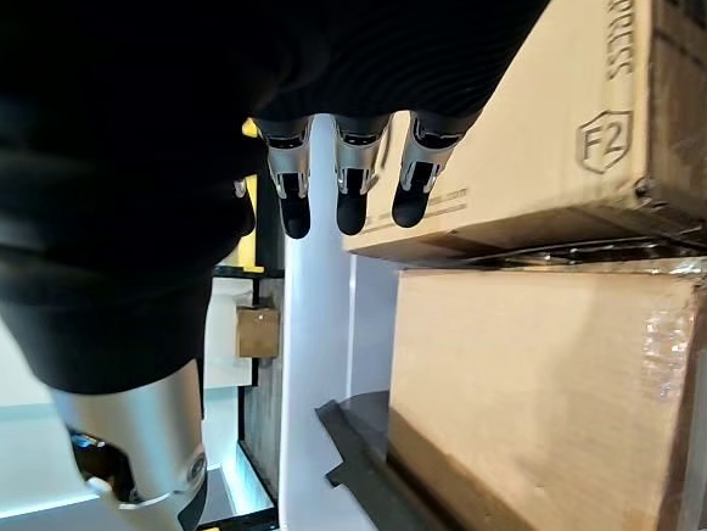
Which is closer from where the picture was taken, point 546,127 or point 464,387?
point 546,127

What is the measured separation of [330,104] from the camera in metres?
0.093

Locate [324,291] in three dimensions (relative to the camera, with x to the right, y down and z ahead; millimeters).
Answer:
(-34, 31, 438)

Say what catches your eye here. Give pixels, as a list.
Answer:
- carton [544,118]

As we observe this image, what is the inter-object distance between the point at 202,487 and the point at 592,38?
0.244 metres

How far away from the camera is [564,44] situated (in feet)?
0.681

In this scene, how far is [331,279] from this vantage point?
441 millimetres

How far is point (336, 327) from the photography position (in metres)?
0.443

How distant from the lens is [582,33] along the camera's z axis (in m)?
0.198

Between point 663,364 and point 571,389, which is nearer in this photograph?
point 663,364

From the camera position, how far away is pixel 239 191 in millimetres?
72

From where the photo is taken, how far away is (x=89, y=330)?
0.063 m

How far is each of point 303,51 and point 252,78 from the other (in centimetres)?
1.2

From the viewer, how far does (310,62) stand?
71 millimetres

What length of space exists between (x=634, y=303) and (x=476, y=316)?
0.361ft

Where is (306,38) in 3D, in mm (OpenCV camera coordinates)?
(-8, -37, 66)

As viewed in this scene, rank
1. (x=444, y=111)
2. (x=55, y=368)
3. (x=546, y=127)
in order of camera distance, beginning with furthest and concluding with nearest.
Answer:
(x=546, y=127) → (x=444, y=111) → (x=55, y=368)

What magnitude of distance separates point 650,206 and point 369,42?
6.46 inches
